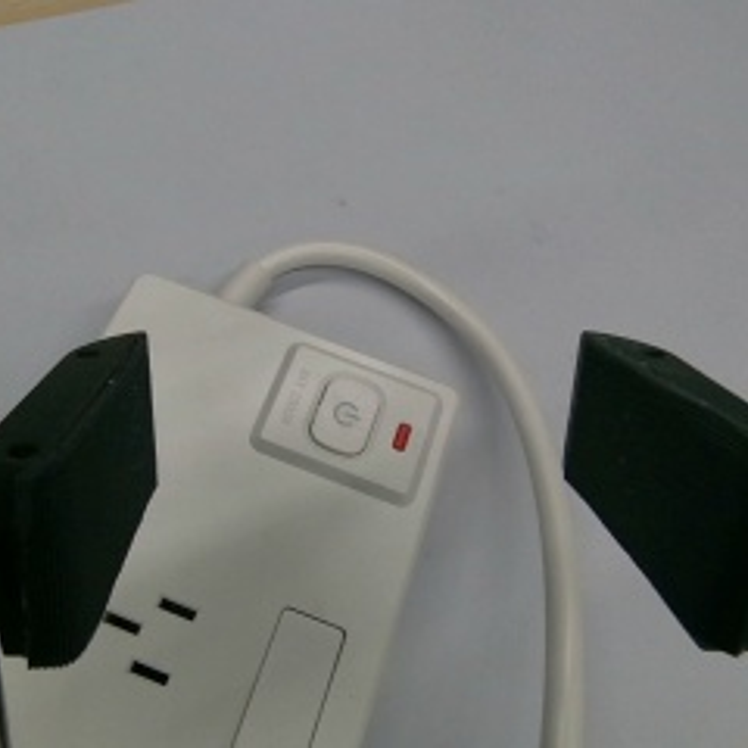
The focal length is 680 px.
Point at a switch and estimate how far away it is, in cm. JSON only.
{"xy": [347, 412], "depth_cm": 15.5}
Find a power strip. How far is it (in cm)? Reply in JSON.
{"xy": [232, 662], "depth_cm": 13.2}
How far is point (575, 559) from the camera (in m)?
0.145
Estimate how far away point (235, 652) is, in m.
0.133
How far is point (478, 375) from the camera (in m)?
0.191
